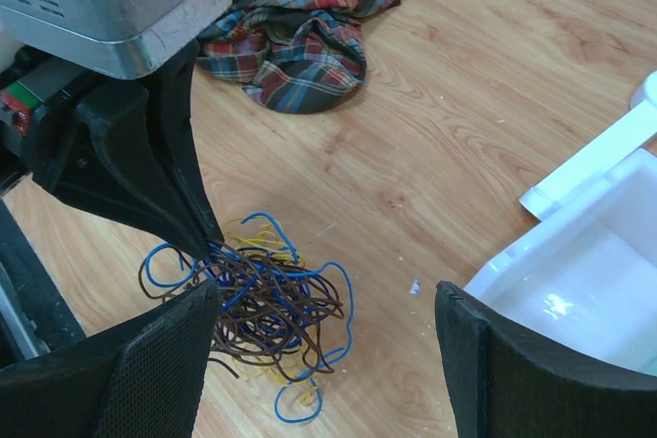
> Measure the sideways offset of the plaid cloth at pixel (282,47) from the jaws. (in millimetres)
left by 61 millimetres
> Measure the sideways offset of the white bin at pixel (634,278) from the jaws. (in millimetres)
right by 230 millimetres
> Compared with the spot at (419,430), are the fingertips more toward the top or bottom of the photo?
top
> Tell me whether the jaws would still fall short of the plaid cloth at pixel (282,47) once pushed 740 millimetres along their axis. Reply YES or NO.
NO
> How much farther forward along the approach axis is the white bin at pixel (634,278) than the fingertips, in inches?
around 4.2 inches
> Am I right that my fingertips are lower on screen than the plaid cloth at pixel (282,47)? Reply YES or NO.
YES
